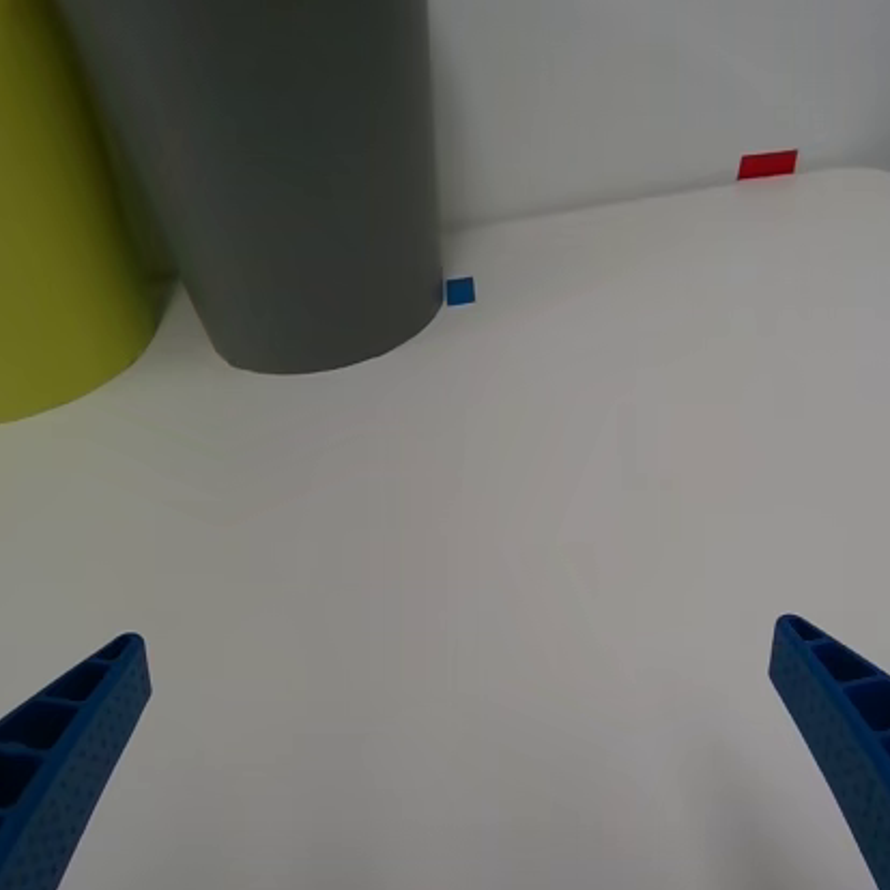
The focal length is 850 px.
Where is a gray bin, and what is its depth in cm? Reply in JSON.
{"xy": [280, 119], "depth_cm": 40.8}
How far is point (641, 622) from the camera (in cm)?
31.4
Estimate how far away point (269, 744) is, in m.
0.294
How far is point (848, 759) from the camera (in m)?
0.114
